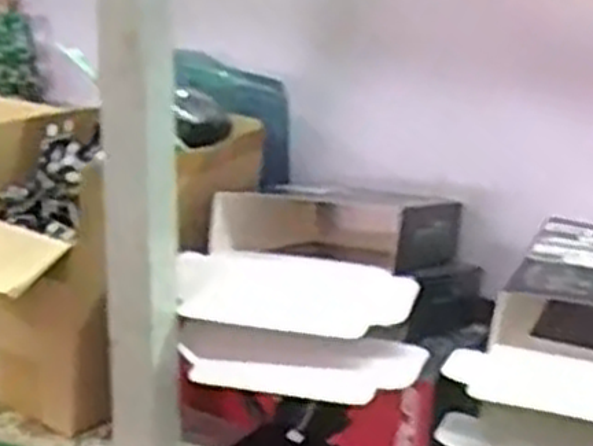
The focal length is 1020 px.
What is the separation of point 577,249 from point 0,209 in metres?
0.484

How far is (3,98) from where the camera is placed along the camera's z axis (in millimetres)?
1156

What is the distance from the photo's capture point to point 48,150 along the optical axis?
0.927 metres

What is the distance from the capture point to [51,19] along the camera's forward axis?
3.653 feet

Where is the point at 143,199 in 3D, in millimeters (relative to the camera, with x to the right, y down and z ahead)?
(-112, -17, 754)

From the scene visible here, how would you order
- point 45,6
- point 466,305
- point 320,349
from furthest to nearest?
point 45,6, point 466,305, point 320,349

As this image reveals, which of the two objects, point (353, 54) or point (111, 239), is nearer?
point (111, 239)

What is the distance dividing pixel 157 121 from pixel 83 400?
0.268 metres

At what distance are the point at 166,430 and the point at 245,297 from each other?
0.132 metres

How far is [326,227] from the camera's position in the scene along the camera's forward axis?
966 mm

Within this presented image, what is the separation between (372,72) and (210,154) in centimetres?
20.1

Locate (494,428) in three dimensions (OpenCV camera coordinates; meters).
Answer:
(0.153, 0.159, 0.776)

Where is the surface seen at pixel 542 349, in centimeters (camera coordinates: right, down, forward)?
(19.5, 10.0, 79.5)

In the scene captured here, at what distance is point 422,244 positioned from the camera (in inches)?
33.90

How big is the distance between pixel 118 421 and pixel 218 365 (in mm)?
97

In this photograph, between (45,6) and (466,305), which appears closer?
(466,305)

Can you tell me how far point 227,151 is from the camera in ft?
3.028

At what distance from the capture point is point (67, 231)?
846 millimetres

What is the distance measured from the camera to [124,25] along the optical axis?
2.386 ft

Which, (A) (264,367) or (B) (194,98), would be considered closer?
(A) (264,367)

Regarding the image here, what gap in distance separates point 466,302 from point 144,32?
401mm

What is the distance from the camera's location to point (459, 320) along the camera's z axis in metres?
0.955

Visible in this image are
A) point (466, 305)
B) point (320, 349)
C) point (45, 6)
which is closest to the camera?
point (320, 349)
